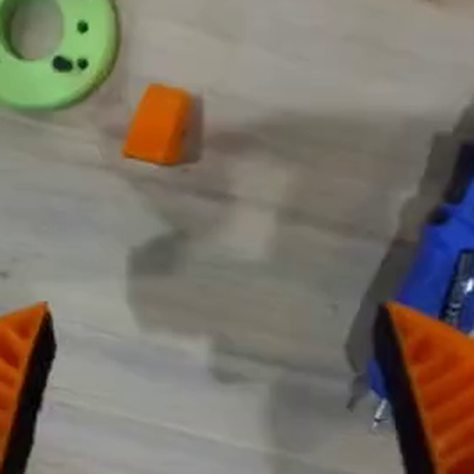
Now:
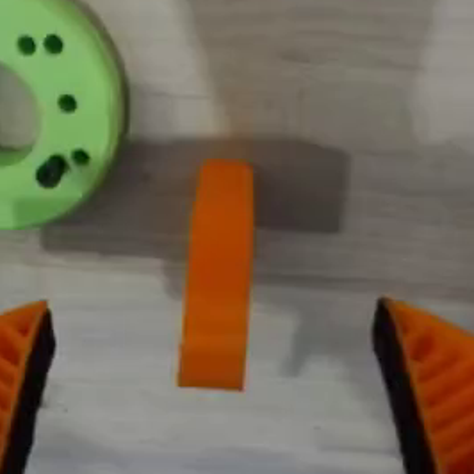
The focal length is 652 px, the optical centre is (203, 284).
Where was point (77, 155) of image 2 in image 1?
[80, 62]
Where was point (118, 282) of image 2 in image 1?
[85, 176]
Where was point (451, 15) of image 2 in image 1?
[321, 26]
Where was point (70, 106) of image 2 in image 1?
[84, 29]
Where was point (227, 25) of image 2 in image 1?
[188, 9]
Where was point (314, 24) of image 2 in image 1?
[240, 17]
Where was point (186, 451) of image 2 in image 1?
[106, 338]
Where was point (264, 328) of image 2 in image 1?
[182, 231]
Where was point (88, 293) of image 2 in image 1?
[61, 181]
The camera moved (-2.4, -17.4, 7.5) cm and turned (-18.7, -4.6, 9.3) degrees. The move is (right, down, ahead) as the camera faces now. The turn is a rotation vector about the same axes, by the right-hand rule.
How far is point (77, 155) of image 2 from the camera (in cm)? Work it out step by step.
Same point in image 1: (80, 62)
Lens distortion: small
Corrected for the turn = (80, 62) rotated by (18.7, 4.6, -9.3) degrees = (57, -184)
Parallax in y = -184 - 155 = -339 px
Pixels from centre = -184 - 284 = -468 px
Depth = (focal length · move down - pixels from centre · move ahead) / parallax = (652 · (-17.4) - (-468) · 7.5) / (-339) = (-11344.8 - (-3510)) / (-339) = -7834.8 / (-339) = 23.1 cm
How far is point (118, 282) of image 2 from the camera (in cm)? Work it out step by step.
Same point in image 1: (85, 176)
Lens distortion: small
Corrected for the turn = (85, 176) rotated by (18.7, 4.6, -9.3) degrees = (93, -41)
Parallax in y = -41 - 282 = -323 px
Pixels from centre = -41 - 284 = -325 px
Depth = (focal length · move down - pixels from centre · move ahead) / parallax = (652 · (-17.4) - (-325) · 7.5) / (-323) = (-11344.8 - (-2437.5)) / (-323) = -8907.3 / (-323) = 27.6 cm
